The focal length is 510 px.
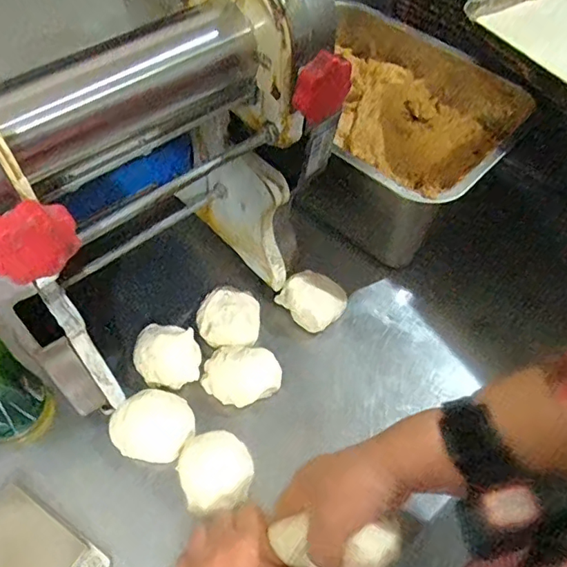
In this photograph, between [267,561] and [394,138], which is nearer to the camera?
[267,561]

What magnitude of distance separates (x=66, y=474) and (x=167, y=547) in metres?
0.123

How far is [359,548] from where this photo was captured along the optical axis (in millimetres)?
357

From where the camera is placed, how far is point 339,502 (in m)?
0.362

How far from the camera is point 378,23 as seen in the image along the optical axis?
687 millimetres

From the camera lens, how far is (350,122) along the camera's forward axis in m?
0.620

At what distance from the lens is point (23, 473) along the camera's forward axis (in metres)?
0.492

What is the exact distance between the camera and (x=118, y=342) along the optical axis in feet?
1.851

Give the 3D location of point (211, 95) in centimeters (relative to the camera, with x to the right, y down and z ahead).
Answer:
(-5.3, -13.9, 38.0)

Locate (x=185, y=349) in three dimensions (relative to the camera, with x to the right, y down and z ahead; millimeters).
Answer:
(-101, 68, 531)

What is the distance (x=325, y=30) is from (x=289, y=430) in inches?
14.56

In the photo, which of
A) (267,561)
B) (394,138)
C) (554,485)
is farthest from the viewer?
(394,138)

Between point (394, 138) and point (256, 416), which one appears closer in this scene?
point (256, 416)

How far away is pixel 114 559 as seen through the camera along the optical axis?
45.1 centimetres

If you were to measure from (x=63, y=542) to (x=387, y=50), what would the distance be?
68.8 cm

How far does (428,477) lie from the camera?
0.349m

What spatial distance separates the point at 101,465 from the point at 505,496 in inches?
14.22

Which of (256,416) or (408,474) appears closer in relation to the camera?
(408,474)

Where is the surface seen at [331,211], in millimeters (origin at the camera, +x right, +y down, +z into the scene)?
(61, -92, 654)

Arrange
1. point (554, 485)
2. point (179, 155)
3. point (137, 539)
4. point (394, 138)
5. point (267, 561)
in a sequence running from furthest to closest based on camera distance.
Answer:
1. point (394, 138)
2. point (179, 155)
3. point (137, 539)
4. point (267, 561)
5. point (554, 485)

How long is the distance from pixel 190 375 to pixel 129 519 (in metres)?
0.142

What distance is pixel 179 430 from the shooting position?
504mm

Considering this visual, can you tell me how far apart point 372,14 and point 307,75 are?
439 mm
